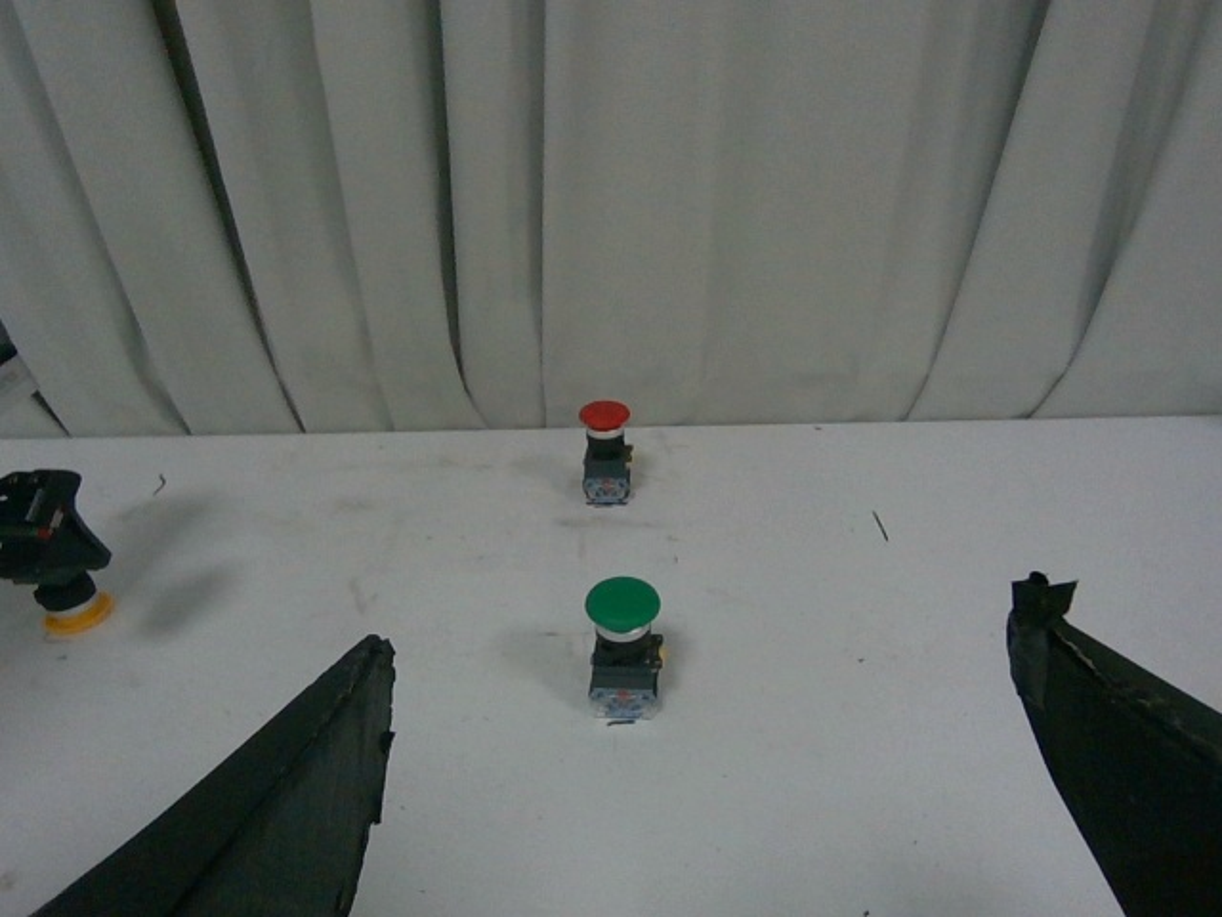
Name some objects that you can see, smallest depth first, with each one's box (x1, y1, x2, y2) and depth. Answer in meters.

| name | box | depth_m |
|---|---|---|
| green push button | [586, 577, 661, 632] | 0.384 |
| red push button | [579, 401, 630, 432] | 0.570 |
| gray curtain | [0, 0, 1222, 436] | 0.591 |

